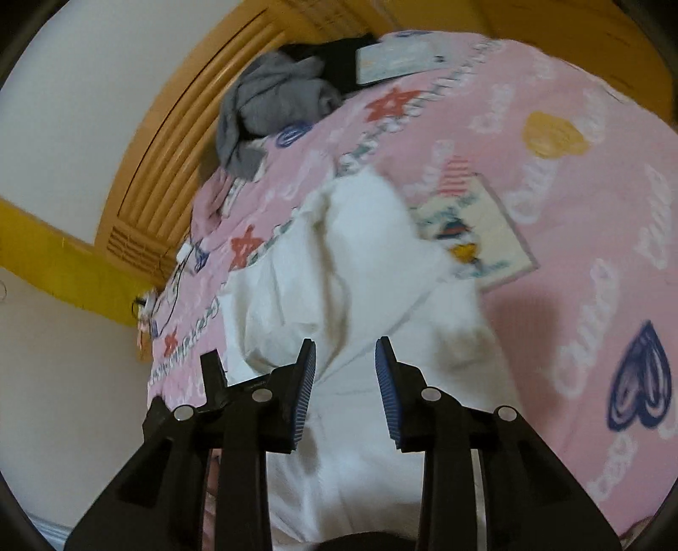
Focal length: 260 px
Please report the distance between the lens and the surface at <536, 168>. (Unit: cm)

About 24.6 cm.

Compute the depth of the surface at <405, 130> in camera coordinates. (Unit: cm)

About 42.3 cm.

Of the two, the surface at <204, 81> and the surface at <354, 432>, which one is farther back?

The surface at <204, 81>.

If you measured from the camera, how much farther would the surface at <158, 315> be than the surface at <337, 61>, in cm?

About 39.2 cm.

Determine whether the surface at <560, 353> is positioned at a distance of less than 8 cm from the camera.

No.

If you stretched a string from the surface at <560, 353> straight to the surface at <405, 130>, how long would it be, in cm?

About 43.7 cm.

